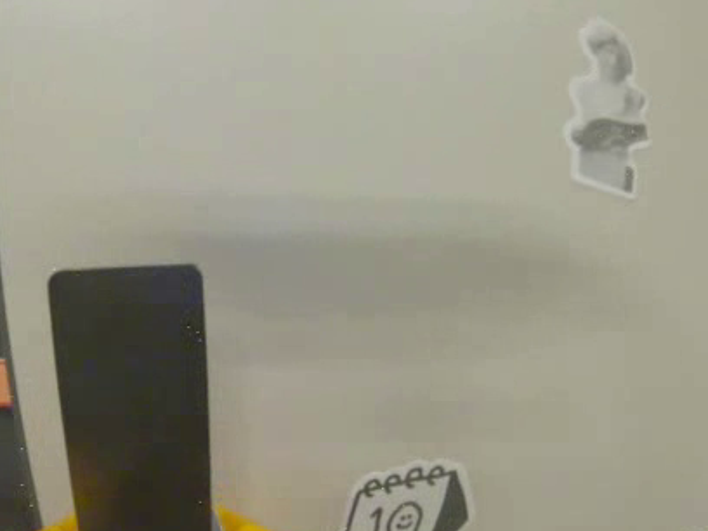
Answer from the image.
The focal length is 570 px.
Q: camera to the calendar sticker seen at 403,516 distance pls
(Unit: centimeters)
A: approximately 18.0 cm
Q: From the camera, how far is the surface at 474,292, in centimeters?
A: approximately 17.7 cm
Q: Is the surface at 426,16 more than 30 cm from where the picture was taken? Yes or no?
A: no
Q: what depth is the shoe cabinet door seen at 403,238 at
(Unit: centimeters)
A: approximately 17.0 cm
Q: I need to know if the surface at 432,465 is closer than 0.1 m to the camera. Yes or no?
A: no
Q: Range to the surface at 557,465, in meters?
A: approximately 0.194 m
